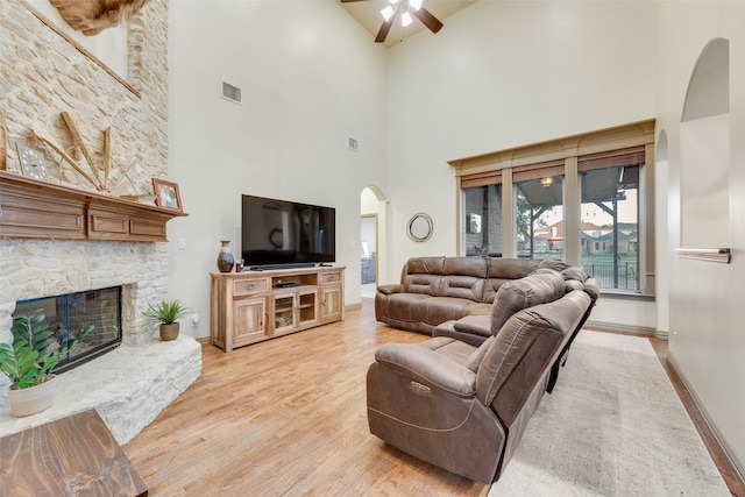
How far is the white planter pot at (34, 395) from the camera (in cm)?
158.6
